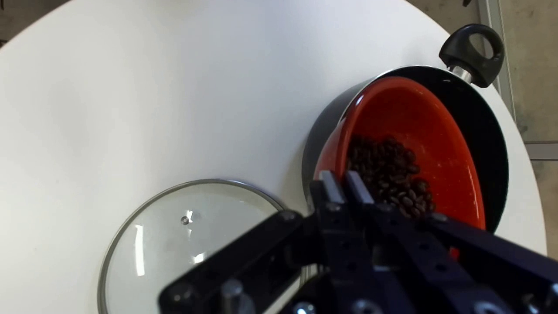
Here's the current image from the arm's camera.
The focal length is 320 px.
Give me the range from the camera to point x=134, y=279.
Answer:
The distance between the lens and point x=134, y=279 is 37.2 cm.
does point x=239, y=257 sit closer to the lens than the red bowl seen at x=440, y=144 does
Answer yes or no.
Answer:
yes
Which is closer to the camera if you compare point x=406, y=163 and point x=84, y=132?
Answer:
Of point x=406, y=163 and point x=84, y=132, nearest the camera position is point x=406, y=163.
Say the depth of point x=156, y=33.
Answer:
In this image, the depth of point x=156, y=33 is roughly 38.2 cm.
what is distance of point x=183, y=112 to the camera
Answer:
The camera is separated from point x=183, y=112 by 39.0 cm.
How far away from the viewer does point x=219, y=106 sit?
Answer:
The distance from the camera to point x=219, y=106 is 40.2 cm.
I'd like to know the distance between the red bowl seen at x=440, y=144 and point x=406, y=163.
Answer:
Straight-line distance, the red bowl seen at x=440, y=144 to point x=406, y=163: 2.6 cm.
